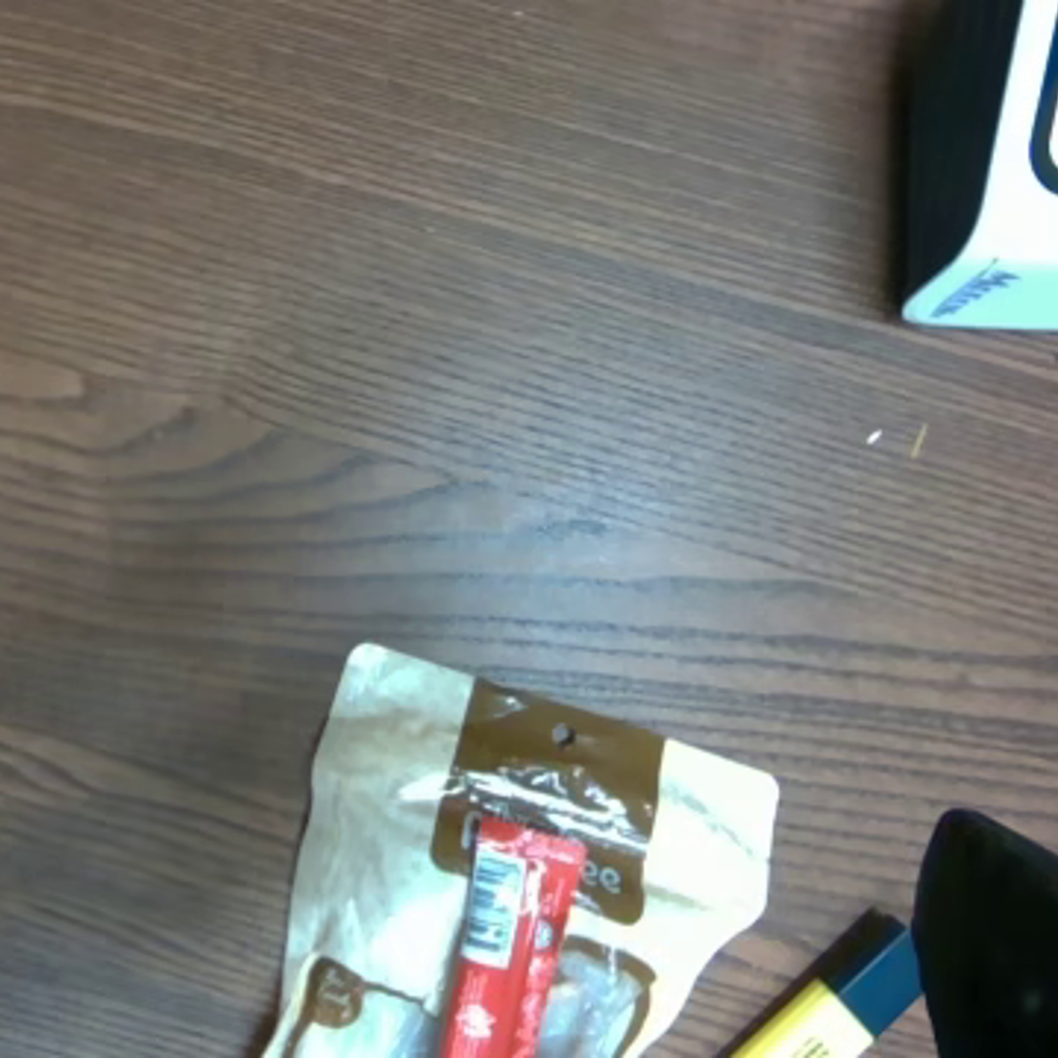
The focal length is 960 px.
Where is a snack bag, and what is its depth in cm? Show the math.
Pixel: (451, 750)
Edges: (300, 847), (752, 923)
Apparent span = √((752 - 300)² + (923 - 847)²) = 458 px
Physical span ≈ 15.3 cm
Distance from the camera = focal length × physical span / apparent span = 960 × 15.3 / 458 = 32.1 cm
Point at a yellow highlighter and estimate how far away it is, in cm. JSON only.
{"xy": [847, 1003], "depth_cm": 31.3}
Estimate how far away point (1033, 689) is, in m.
0.34
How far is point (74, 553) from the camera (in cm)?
33.0
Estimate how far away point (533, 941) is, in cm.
29.2
